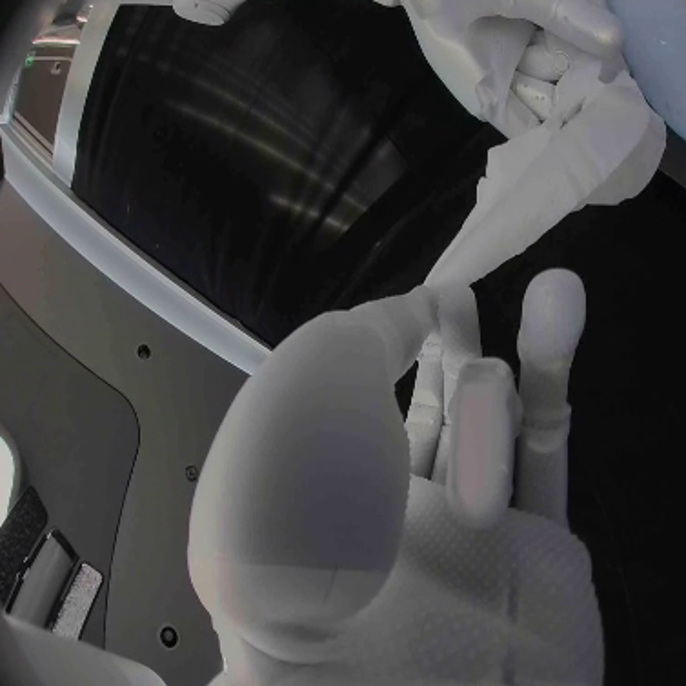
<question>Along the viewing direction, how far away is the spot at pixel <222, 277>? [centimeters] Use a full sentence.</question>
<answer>The spot at pixel <222, 277> appears at a camera distance of 130.0cm.</answer>
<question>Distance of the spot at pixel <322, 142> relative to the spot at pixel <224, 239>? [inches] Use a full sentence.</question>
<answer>The straight-line distance between the spot at pixel <224, 239> and the spot at pixel <322, 142> is 24.0in.</answer>
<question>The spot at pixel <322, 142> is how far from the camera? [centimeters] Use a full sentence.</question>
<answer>The range from the camera to the spot at pixel <322, 142> is 94.5cm.</answer>
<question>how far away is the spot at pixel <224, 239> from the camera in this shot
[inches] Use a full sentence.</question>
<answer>From the lens, the spot at pixel <224, 239> is about 45.7in away.</answer>
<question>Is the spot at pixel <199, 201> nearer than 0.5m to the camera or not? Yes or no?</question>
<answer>No.</answer>
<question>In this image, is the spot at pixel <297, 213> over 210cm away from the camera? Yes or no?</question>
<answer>No.</answer>
